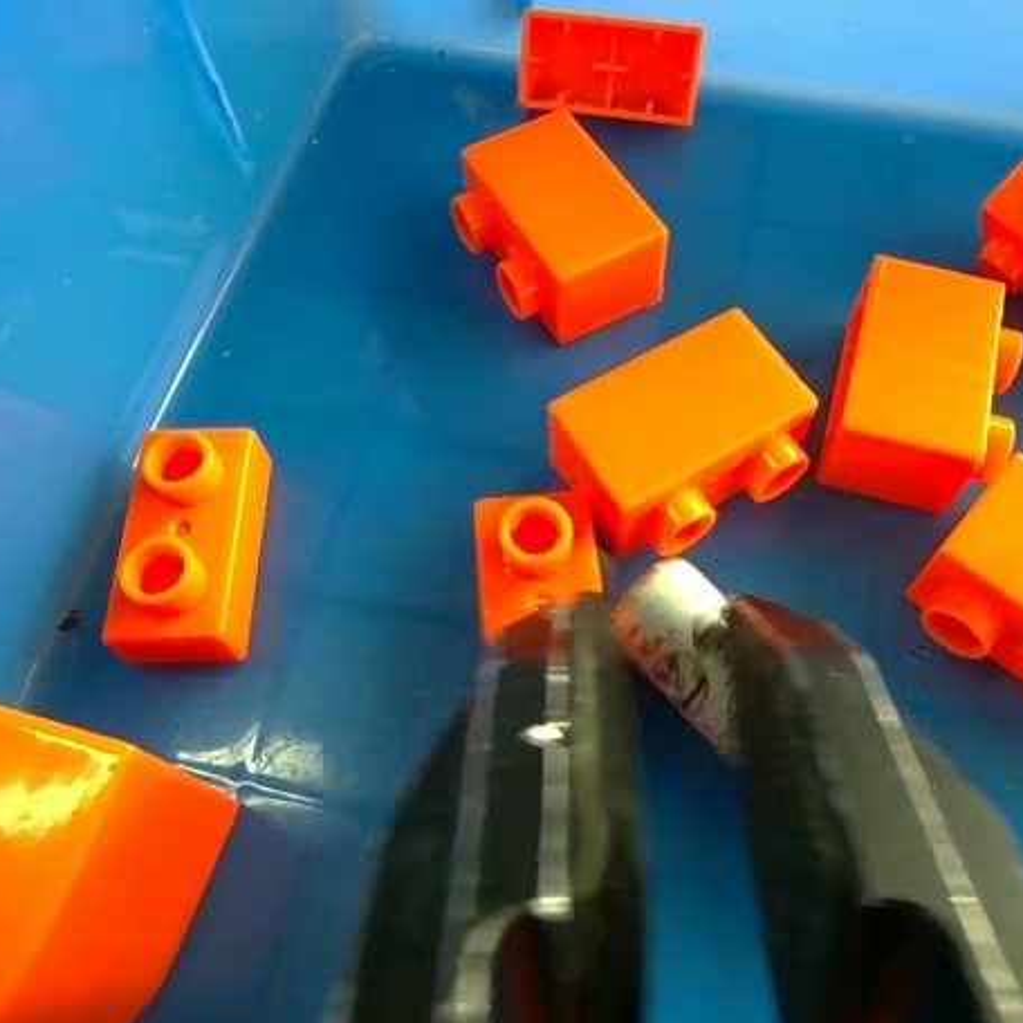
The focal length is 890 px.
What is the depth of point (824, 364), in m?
0.137
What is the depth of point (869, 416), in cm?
11.5
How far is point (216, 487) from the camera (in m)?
0.117
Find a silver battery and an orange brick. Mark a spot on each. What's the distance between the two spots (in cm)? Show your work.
Silver battery: pixel (671, 629), depth ≈ 10.3 cm
Orange brick: pixel (182, 593), depth ≈ 10.7 cm
Offset in the image plane ≈ 5.9 cm
Depth offset = 10.7 - 10.3 = 0.4 cm
Total distance = √(offset in the image plane² + depth offset²) = √(5.9² + 0.4²) = 5.9 cm
